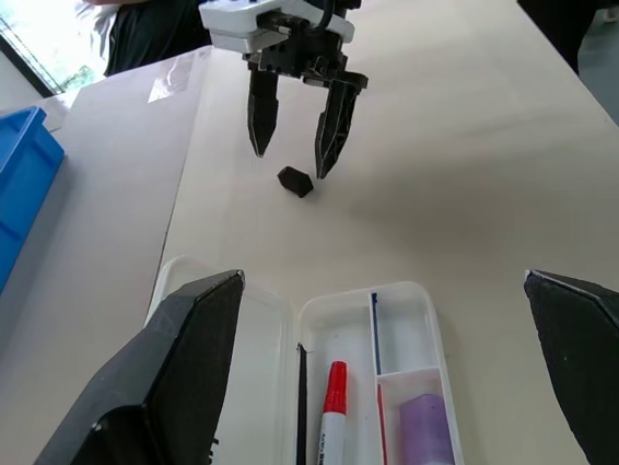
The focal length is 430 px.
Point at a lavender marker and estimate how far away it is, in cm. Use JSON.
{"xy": [423, 442], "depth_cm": 21.6}
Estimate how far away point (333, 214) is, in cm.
35.7
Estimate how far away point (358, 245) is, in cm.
32.8
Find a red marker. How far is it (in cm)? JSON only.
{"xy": [331, 425], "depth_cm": 23.9}
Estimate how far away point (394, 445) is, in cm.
23.1
